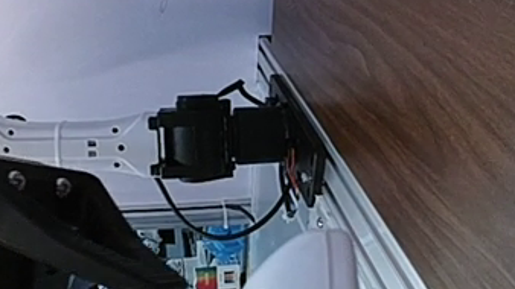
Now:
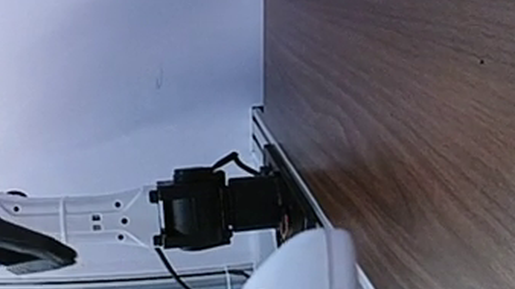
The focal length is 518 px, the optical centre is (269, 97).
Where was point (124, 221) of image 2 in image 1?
[120, 148]
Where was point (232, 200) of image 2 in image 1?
[236, 131]
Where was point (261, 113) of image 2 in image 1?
[268, 42]
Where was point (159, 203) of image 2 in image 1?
[159, 130]
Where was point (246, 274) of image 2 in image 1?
[243, 212]
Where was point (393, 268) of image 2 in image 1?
[415, 211]
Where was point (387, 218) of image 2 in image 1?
[412, 156]
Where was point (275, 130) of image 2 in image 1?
[283, 60]
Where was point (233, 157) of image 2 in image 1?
[239, 86]
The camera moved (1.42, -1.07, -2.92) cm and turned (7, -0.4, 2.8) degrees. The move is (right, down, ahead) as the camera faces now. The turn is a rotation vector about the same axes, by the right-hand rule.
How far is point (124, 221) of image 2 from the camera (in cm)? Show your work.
Match in image 1: (120, 148)
Lens distortion: too large to triangulate
Estimated depth ~ 51.1 cm
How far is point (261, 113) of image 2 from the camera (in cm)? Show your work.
Match in image 1: (268, 42)
Lens distortion: small
Without the rotation = (268, 42) rotated by (-7, 0.4, -2.8) degrees = (270, 105)
Parallax in x = 270 - 261 = 9 px, too small to triangulate
Estimated depth ~ 74.0 cm
